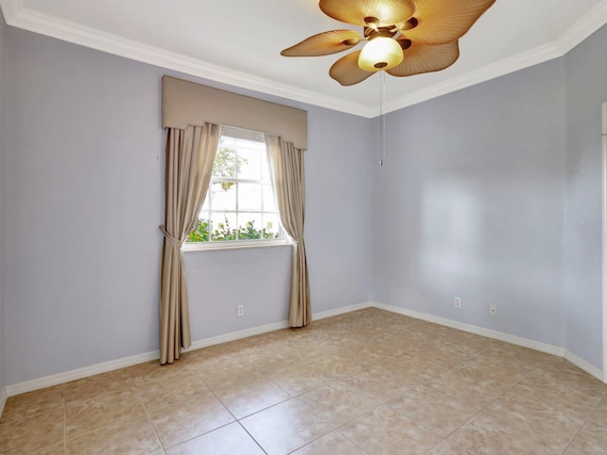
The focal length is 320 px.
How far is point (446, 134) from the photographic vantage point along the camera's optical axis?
3.88 meters

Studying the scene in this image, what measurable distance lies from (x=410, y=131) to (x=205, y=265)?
10.2 ft

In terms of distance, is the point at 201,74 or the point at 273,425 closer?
the point at 273,425

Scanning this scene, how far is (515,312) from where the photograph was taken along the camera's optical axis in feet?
10.9

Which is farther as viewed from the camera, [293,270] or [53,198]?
[293,270]

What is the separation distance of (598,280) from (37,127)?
4.66 meters

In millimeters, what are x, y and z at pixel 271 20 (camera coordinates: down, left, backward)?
(-1670, 261, -2555)

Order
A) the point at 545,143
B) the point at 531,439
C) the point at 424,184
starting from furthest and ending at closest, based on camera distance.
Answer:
the point at 424,184 > the point at 545,143 > the point at 531,439

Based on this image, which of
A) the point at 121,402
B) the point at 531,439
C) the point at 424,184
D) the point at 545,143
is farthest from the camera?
the point at 424,184

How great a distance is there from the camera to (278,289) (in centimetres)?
380

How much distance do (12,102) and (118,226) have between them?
3.84 feet

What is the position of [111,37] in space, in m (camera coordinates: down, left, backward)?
(-1.63, 1.65, -2.68)

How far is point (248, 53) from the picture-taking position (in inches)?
119

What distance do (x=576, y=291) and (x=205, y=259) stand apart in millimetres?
3482

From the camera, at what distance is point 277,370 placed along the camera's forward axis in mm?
2773

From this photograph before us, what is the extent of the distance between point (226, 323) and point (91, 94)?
249 cm

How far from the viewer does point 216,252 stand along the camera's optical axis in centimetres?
334

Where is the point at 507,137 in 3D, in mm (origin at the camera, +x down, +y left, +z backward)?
(-938, -2129, -3372)

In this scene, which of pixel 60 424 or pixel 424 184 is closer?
pixel 60 424

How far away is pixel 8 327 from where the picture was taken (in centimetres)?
233

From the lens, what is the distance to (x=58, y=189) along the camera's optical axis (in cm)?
252

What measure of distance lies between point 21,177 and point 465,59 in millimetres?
4079

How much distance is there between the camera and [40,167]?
8.02ft
